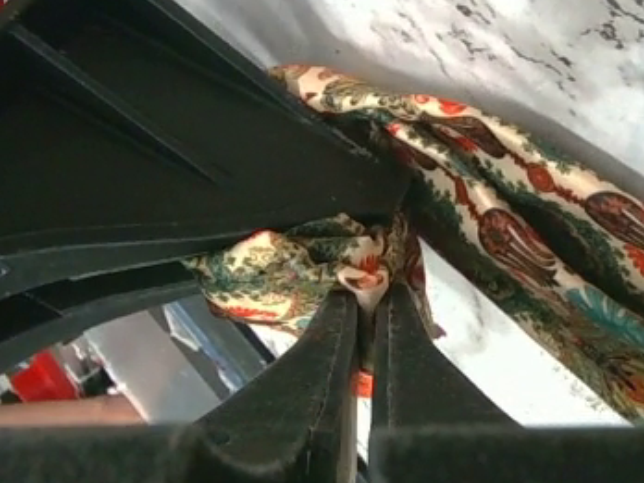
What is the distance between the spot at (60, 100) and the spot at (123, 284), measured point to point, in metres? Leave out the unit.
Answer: 0.04
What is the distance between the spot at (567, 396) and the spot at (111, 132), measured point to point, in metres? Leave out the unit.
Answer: 0.12
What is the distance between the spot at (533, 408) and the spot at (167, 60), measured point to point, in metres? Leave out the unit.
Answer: 0.12
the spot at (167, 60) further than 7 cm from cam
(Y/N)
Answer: Y
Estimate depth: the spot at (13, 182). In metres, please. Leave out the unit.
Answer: 0.14
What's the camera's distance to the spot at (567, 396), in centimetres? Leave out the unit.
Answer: 17
